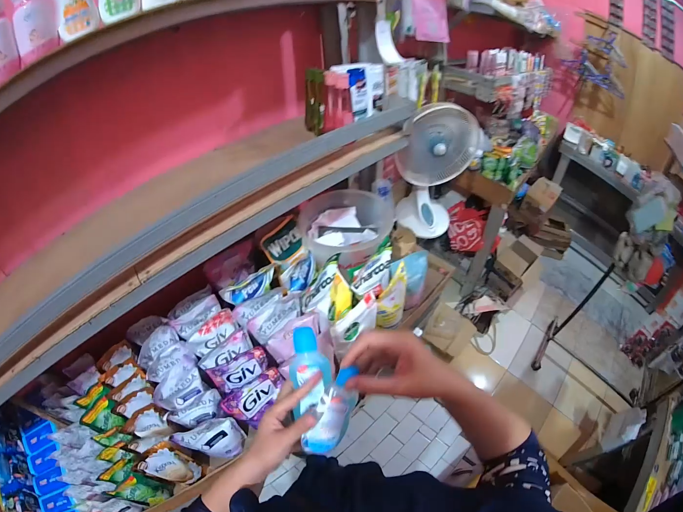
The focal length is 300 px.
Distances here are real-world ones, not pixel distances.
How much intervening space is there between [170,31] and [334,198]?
63.1cm

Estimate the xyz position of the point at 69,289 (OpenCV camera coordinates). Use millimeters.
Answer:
(-358, 47, 273)

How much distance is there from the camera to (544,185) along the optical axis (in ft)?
5.926

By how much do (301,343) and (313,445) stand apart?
0.133 metres

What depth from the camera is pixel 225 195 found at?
0.415 meters

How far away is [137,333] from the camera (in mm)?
603

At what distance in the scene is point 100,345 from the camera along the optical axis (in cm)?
51.9

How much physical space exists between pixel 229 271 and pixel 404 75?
86.3 centimetres

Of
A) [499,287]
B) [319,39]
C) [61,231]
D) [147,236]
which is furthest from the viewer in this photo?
[499,287]

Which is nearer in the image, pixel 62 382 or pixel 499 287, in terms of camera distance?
pixel 62 382

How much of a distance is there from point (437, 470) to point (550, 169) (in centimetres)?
225.9

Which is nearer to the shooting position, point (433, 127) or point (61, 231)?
point (61, 231)

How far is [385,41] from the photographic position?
58.6 cm

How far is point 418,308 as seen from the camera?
84.8 cm

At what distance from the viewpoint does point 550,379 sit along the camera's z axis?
1.346 m

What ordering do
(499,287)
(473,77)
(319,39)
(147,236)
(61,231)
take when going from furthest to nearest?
(499,287)
(473,77)
(319,39)
(61,231)
(147,236)

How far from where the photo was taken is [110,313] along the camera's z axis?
0.353 m

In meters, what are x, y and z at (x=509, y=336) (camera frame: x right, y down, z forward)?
(1.011, 0.474, 1.530)

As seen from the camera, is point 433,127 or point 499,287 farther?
point 499,287

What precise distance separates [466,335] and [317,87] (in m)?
1.447

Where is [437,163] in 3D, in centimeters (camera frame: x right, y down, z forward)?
(39.5, -37.1, 113.3)

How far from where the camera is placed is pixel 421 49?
0.919m

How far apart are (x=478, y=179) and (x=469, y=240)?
327 mm
